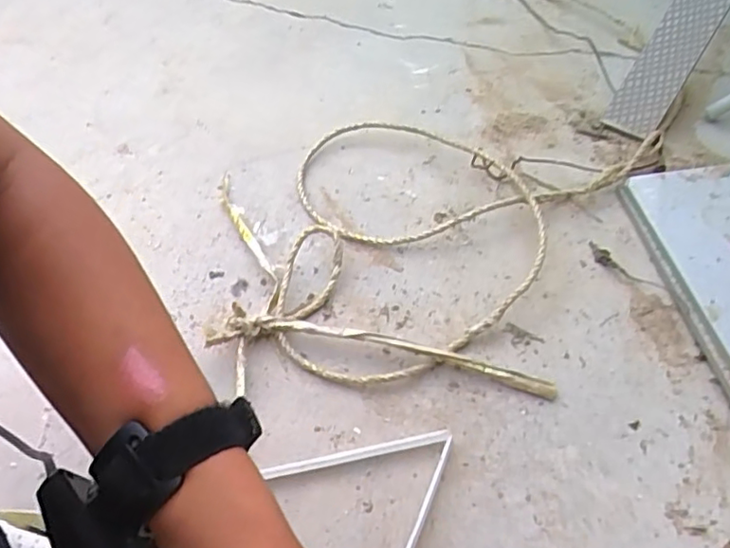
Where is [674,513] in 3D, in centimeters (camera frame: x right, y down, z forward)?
(21.4, 16.6, 42.3)

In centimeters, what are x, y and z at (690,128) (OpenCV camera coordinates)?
(35.1, -15.7, 65.8)

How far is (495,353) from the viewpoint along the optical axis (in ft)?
1.65

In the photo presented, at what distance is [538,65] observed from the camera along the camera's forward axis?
0.76 m

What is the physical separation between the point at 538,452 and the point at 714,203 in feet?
0.97

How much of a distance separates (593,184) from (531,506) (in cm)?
31.5

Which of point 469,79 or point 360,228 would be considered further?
point 469,79

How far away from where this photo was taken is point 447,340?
0.51 m

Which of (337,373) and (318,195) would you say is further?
(318,195)

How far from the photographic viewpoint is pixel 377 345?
0.51 metres

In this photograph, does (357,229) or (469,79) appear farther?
(469,79)

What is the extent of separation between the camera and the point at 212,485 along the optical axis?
24.6cm

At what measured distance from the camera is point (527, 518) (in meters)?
0.42

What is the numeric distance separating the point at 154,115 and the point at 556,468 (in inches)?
22.47

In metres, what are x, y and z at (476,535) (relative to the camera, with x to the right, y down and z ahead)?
(0.076, 0.179, 0.419)

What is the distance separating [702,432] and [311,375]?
0.30m

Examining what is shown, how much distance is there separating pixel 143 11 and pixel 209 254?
49.7 cm

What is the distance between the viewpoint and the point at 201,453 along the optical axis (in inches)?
9.98

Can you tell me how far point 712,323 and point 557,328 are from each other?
0.12m

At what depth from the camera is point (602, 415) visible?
46.9cm

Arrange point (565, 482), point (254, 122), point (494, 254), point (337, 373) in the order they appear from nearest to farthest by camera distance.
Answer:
1. point (565, 482)
2. point (337, 373)
3. point (494, 254)
4. point (254, 122)

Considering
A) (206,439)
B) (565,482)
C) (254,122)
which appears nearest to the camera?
(206,439)

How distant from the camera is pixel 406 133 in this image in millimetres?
648
